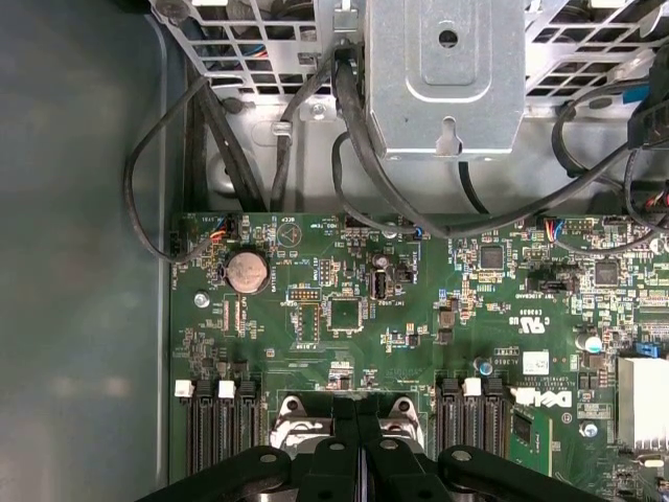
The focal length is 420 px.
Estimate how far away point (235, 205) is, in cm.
22.9
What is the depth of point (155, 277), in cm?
20.0
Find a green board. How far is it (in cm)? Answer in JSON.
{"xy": [315, 332], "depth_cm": 20.9}
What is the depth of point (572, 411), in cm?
20.7
